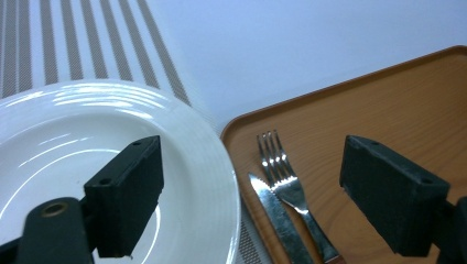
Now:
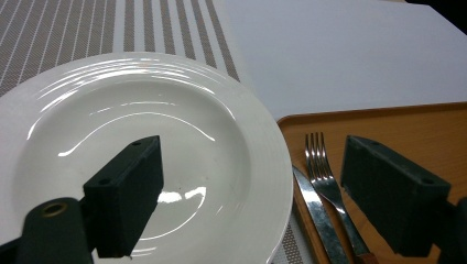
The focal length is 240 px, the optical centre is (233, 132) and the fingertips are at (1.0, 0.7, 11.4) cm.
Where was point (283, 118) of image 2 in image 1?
[231, 121]
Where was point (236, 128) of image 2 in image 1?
[174, 149]
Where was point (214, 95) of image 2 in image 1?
[147, 117]
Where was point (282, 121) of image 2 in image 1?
[230, 125]
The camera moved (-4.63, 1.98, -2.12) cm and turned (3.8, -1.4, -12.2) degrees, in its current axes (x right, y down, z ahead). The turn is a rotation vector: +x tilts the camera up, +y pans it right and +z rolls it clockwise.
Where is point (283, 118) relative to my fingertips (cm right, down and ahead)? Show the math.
In image 1: (231, 121)
Lens distortion: small
Corrected for the turn = (231, 121) rotated by (-3.8, 1.4, 12.2) degrees = (238, 137)
Parallax in x = 238 − 283 = -45 px
Pixels from centre = 238 − 233 = 5 px
Depth = (focal length × move right − pixels from centre × move ahead) ÷ parallax = (240 × (-4.63) − 5 × (-2.12)) ÷ (-45) = (-1111.2 − (-10.6)) ÷ (-45) = -1100.6 ÷ (-45) = 24.5 cm
Right of the camera = (x − centre x) × depth ÷ focal length = (283 − 233) × 24.5 ÷ 240 = 5.1 cm
Down from the camera = (y − centre y) × depth ÷ focal length = (118 − 132) × 24.5 ÷ 240 = -1.4 cm
From the fingertips = (right, down, depth) − fingertips = (5.1, -1.4, 24.5) − (1.0, 0.7, 11.4) = (4.1, -2.1, 13.1) cm
Would closing now pinch that exact spot? no
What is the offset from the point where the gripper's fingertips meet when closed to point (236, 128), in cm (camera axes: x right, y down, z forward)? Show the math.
In image 1: (174, 149)
Lens distortion: small
Corrected for the turn = (174, 149) rotated by (-3.8, 1.4, 12.2) degrees = (176, 153)
Parallax in x = 176 − 236 = -60 px
Pixels from centre = 176 − 233 = -57 px
Depth = (focal length × move right − pixels from centre × move ahead) ÷ parallax = (240 × (-4.63) − (-57) × (-2.12)) ÷ (-60) = (-1111.2 − 120.84) ÷ (-60) = -1232.04 ÷ (-60) = 20.5 cm
Right of the camera = (x − centre x) × depth ÷ focal length = (236 − 233) × 20.5 ÷ 240 = 0.3 cm
Down from the camera = (y − centre y) × depth ÷ focal length = (128 − 132) × 20.5 ÷ 240 = -0.3 cm
From the fingertips = (right, down, depth) − fingertips = (0.3, -0.3, 20.5) − (1.0, 0.7, 11.4) = (-0.7, -1.0, 9.1) cm
Would closing now pinch that exact spot? no
